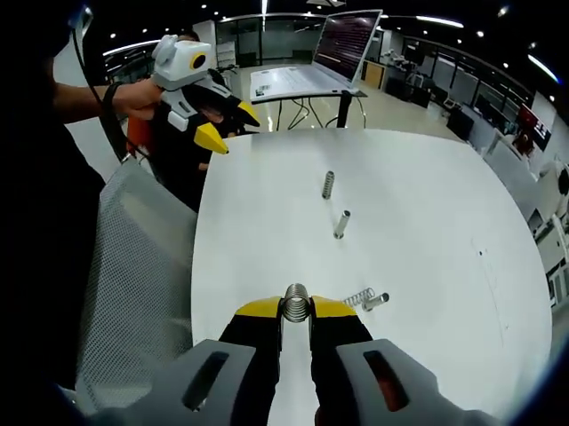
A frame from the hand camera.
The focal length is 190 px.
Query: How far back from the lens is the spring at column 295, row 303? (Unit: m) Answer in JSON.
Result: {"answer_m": 0.11}
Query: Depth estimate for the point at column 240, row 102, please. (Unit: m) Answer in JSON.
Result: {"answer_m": 0.24}
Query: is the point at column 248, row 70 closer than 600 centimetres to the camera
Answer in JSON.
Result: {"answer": true}
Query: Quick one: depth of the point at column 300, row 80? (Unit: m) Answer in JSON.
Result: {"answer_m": 0.42}
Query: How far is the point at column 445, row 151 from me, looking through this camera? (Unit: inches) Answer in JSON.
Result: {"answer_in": 20}
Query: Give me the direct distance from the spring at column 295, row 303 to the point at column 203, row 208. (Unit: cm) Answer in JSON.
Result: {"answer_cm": 29}
